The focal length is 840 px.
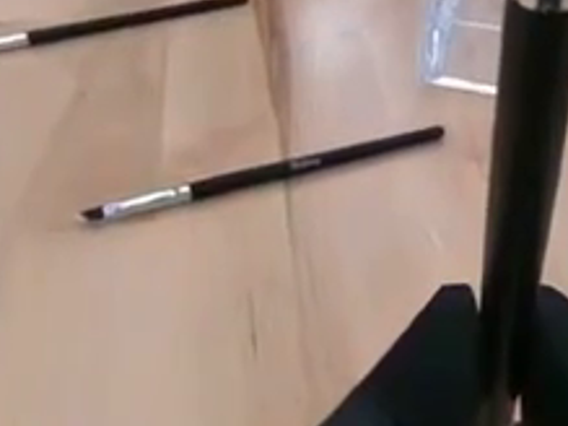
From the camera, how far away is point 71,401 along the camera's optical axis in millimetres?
252

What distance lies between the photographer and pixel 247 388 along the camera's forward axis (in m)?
0.252

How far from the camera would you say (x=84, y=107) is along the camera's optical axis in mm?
362

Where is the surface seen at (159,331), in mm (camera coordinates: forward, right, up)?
(270, -37, -36)

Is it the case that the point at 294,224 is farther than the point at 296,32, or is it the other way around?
the point at 296,32

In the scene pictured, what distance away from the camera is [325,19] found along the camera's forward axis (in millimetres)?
415

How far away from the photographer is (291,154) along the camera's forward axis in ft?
1.097

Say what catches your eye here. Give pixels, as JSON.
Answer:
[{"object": "clear organiser", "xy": [460, 9]}]

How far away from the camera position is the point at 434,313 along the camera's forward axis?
0.312ft

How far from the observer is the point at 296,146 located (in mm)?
338

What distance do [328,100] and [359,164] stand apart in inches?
1.81

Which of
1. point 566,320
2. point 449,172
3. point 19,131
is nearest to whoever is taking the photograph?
point 566,320

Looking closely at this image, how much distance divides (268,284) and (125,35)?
0.177 metres

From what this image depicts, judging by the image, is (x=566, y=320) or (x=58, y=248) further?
(x=58, y=248)

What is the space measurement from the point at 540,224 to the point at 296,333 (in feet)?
0.617

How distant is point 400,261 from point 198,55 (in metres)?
0.157

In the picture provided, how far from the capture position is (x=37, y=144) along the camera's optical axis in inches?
13.57

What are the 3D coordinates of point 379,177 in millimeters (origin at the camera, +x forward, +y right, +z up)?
(322, 38, 14)
